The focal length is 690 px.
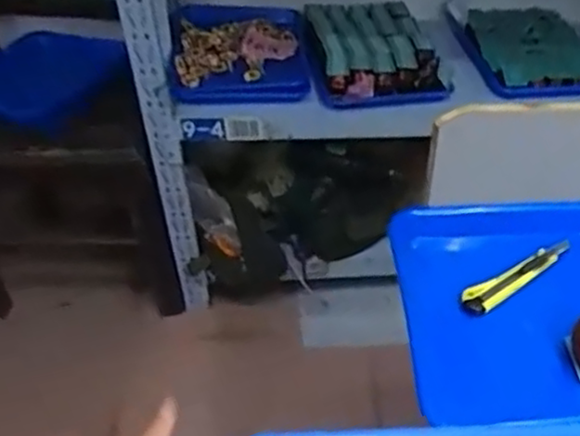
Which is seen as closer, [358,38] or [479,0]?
[358,38]

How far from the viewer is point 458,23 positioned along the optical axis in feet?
5.241

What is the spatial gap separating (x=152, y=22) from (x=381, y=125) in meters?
0.433

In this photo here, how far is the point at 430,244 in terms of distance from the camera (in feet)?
2.108

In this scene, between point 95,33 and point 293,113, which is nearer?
point 293,113

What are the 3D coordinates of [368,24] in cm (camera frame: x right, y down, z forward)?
(17.1, -39.7, 146.3)

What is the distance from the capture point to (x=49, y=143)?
1406mm

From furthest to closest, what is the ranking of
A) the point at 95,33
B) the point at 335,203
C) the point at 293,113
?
the point at 95,33, the point at 335,203, the point at 293,113

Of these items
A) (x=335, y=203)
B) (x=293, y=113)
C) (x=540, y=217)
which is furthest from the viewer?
(x=335, y=203)

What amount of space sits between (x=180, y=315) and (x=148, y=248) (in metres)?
0.192

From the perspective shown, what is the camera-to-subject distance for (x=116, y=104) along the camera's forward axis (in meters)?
1.433

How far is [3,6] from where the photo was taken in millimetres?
1754

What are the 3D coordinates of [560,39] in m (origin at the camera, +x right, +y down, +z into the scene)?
(0.589, -0.392, 1.457)

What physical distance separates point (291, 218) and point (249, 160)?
0.248 meters

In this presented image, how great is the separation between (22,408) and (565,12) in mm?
1563

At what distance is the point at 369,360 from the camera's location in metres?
1.546

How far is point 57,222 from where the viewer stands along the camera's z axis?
1.746 m

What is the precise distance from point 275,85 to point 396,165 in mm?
361

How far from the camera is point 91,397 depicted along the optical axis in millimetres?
1675

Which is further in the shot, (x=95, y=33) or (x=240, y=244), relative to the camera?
(x=95, y=33)

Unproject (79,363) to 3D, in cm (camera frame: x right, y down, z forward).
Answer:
(-47.1, 33.9, 168.7)

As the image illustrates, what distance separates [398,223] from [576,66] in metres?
1.004

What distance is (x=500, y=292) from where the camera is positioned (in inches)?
22.41
